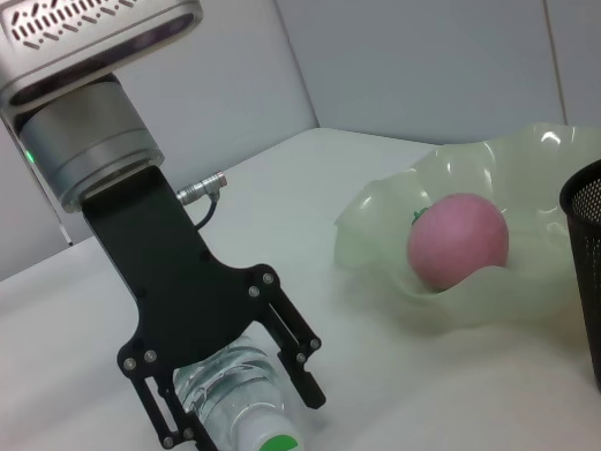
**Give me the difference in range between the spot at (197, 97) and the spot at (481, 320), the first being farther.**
Approx. 44.5cm

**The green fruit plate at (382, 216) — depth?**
Approx. 52.2cm

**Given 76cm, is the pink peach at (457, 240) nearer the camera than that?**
Yep

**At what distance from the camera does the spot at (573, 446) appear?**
Approx. 32.3cm

